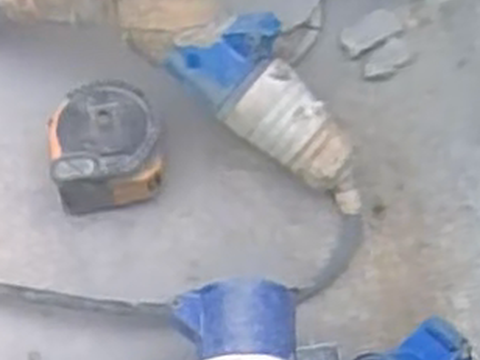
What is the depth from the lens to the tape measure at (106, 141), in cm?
58.7
